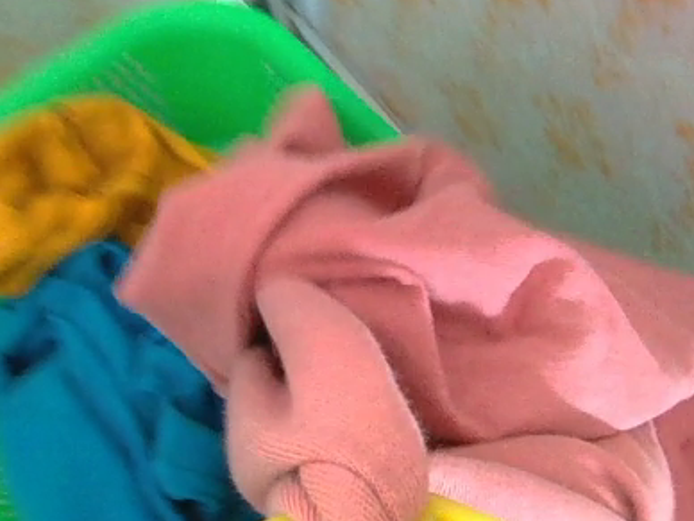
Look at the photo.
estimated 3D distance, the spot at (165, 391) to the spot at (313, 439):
9.3 inches
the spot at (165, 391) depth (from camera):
11.9 inches
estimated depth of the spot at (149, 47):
15.3 inches
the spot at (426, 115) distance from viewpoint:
19.2 inches
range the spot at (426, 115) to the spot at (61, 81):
9.2 inches
